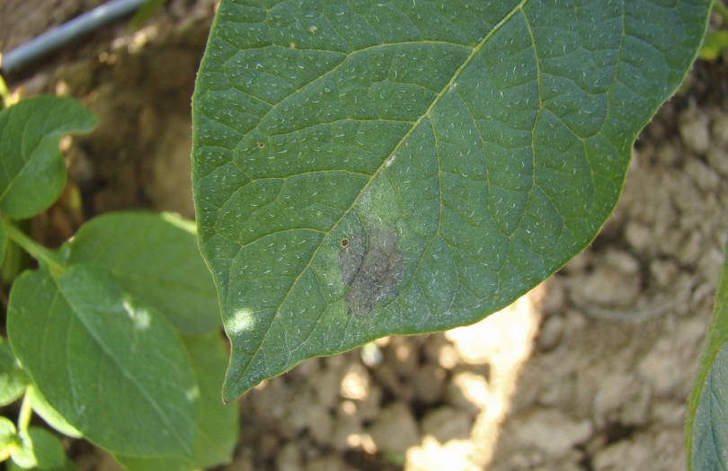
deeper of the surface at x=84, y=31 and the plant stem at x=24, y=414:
the surface at x=84, y=31
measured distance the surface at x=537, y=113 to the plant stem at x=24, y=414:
12.9 centimetres
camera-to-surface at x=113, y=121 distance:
29.7 centimetres
